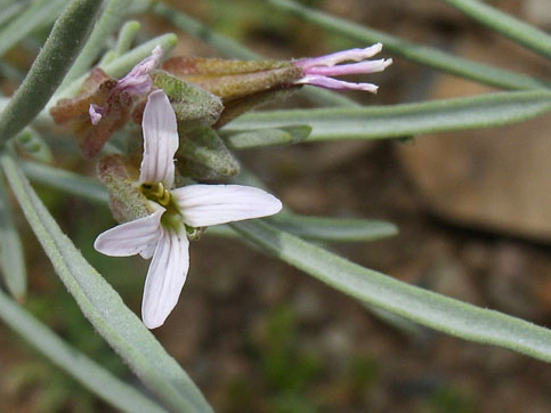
The estimated width of the white flower near column 173, row 212 is 2cm.
As far as I can tell, the white flower near column 173, row 212 is 12cm from the camera.
The estimated depth of the flower cluster near column 196, row 150 from the camera is 12cm.
